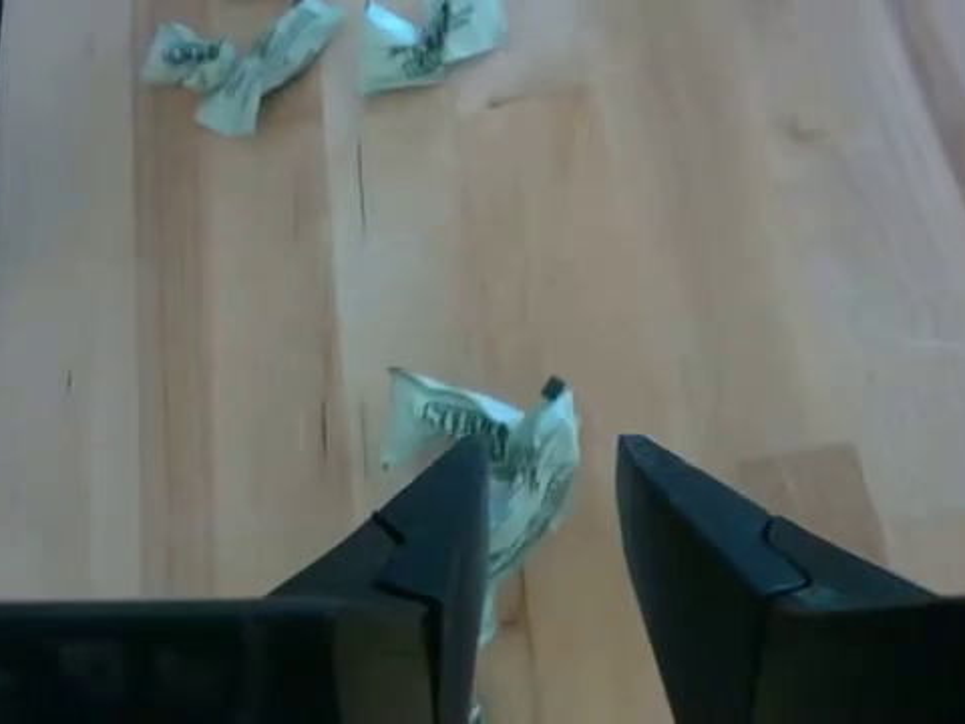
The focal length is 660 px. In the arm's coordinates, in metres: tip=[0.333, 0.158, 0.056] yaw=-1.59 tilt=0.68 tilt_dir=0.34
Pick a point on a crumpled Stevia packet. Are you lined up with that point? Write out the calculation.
Crumpled Stevia packet: at (537, 473)
Going straight down, the gripper lands at: (616, 494)
Gap right in the picture ≈ -0.017 m
Gap up in the picture ≈ 0.005 m
Picture right, in the arm's axes = (cos(yaw), sin(yaw)) = (cos(-1.59), sin(-1.59)) = (-0.019, -1.000)
Picture up, in the arm's axes = (-sin(yaw), cos(yaw)) = (1.000, -0.019)
Move = gap right · picture right + gap up · picture up = -0.017 · (-0.019, -1.000) + 0.005 · (1.000, -0.019) = (0.005, 0.017) m
Target = tip + move = (0.333, 0.158) + (0.005, 0.017) = (0.338, 0.175) m
Length of the move = √(0.005² + 0.017²) = 0.018 m
Lined up (within 0.02 m)? 0.018 < 0.02, so yes
